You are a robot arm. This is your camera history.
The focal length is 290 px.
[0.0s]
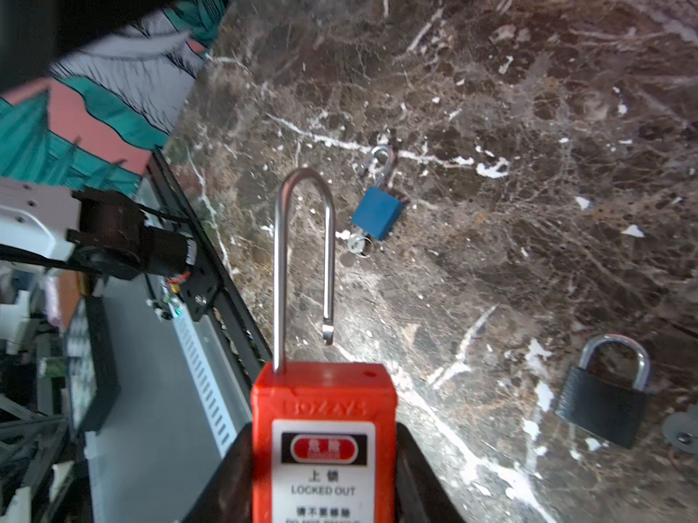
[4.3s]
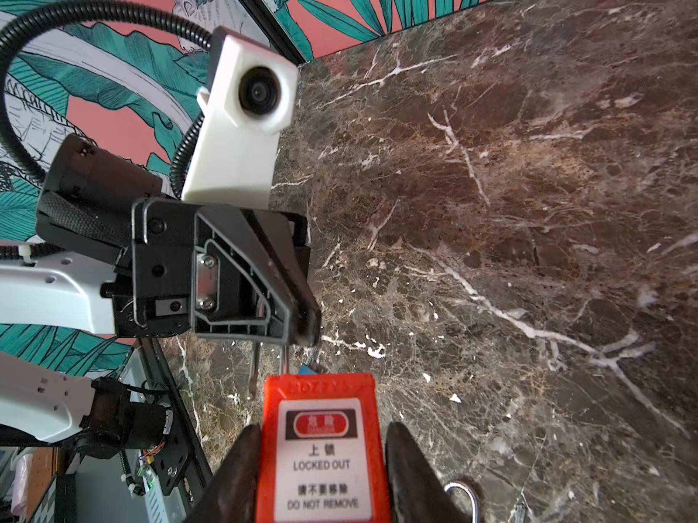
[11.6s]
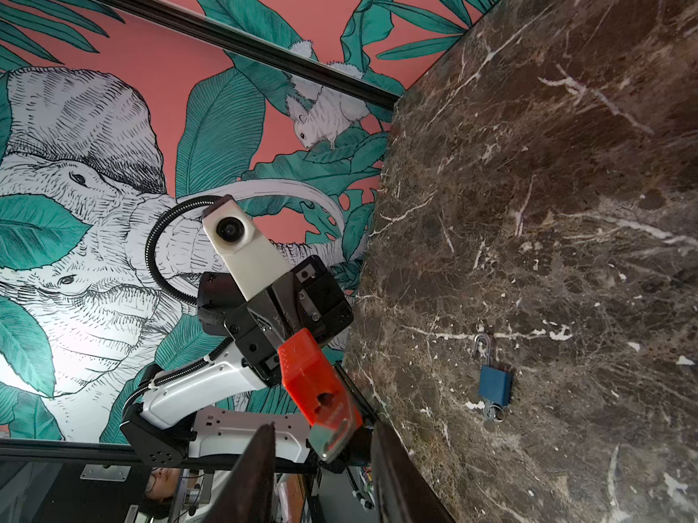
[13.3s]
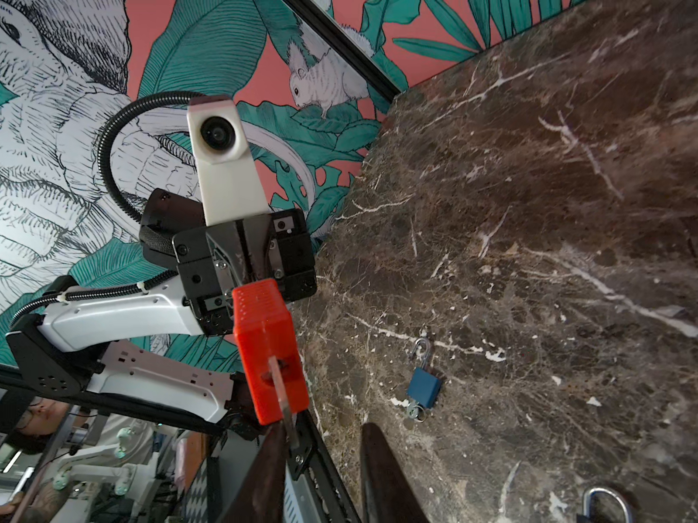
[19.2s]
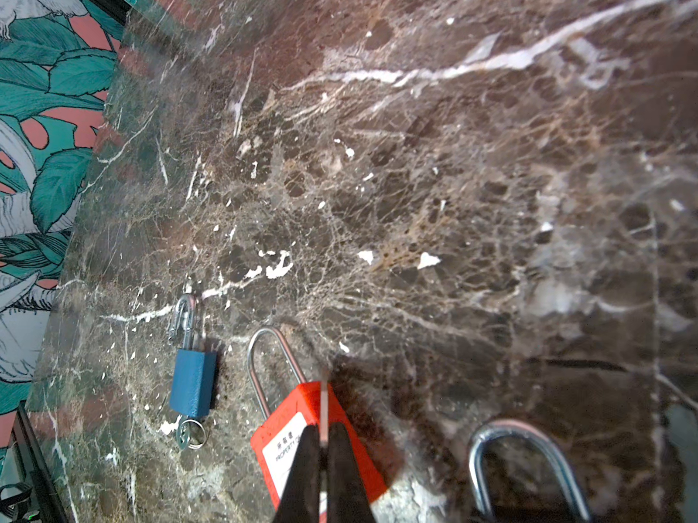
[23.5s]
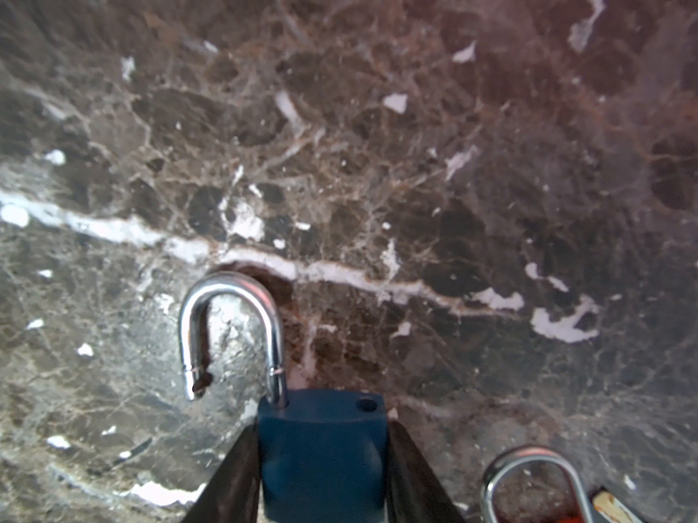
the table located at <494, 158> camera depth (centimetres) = 8.6
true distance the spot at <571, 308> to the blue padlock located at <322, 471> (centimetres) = 8.6
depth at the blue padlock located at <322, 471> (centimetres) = 7.7
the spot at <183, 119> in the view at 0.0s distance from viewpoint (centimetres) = 53.0
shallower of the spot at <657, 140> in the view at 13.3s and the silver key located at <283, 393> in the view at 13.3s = silver key located at <283, 393> in the view at 13.3s
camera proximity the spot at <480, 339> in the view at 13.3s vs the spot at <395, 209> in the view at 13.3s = spot at <480, 339> in the view at 13.3s
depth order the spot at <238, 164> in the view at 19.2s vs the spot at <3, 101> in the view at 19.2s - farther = spot at <3, 101> in the view at 19.2s
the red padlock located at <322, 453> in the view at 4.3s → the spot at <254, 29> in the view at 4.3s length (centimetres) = 86.2
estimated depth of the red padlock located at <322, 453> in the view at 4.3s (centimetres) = 8.4
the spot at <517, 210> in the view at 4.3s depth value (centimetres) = 29.2
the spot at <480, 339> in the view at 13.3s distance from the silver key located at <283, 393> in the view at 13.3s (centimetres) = 30.5
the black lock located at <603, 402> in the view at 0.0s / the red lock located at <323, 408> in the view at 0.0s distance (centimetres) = 16.6
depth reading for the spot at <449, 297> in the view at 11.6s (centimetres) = 47.2
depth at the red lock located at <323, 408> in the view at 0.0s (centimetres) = 7.4
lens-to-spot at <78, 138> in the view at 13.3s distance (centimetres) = 56.4
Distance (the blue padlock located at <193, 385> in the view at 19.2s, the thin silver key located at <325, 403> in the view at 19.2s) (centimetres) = 11.0
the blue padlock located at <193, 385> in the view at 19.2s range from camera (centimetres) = 16.4
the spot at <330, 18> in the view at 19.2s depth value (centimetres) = 18.9
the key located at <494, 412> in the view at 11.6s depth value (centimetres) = 35.1
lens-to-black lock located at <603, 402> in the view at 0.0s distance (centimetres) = 16.2
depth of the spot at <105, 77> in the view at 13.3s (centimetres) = 57.0
